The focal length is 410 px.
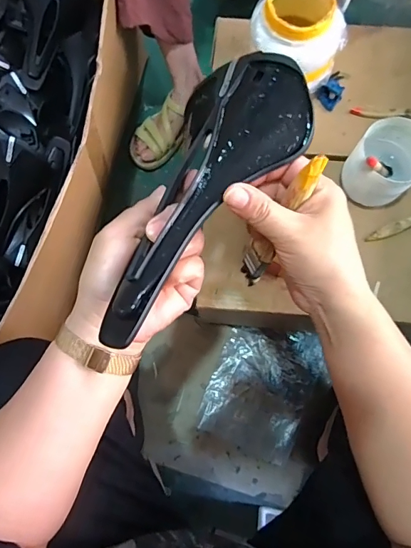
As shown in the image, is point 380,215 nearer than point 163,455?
Yes

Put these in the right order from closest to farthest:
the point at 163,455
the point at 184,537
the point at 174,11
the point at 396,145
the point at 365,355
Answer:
the point at 365,355 < the point at 184,537 < the point at 396,145 < the point at 174,11 < the point at 163,455

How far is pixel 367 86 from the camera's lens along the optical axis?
0.65 metres

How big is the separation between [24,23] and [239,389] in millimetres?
811

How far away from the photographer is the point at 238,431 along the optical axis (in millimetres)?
781

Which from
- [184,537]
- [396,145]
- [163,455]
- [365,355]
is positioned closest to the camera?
[365,355]

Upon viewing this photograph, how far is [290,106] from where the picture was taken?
0.963 feet

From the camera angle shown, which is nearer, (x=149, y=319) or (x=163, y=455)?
(x=149, y=319)

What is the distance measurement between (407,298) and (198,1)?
2.924ft

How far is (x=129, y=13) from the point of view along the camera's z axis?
2.159ft

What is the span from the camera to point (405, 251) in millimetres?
593

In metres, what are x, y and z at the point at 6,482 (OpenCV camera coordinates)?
(-0.138, 0.144, 0.283)

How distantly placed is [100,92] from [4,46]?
282mm

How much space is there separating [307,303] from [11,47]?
75.7cm

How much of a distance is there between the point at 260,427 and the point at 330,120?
561 mm

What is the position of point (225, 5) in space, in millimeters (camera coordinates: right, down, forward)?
(50, -680, 1035)

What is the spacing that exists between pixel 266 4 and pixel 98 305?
0.50 meters

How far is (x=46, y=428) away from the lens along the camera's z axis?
28.7 centimetres

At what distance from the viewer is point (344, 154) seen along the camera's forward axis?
1.995 feet

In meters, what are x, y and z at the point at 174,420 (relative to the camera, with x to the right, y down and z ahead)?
(-0.060, 0.282, 0.787)

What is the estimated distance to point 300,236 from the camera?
0.28m

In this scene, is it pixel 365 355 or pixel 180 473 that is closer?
pixel 365 355

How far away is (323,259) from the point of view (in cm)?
27.4
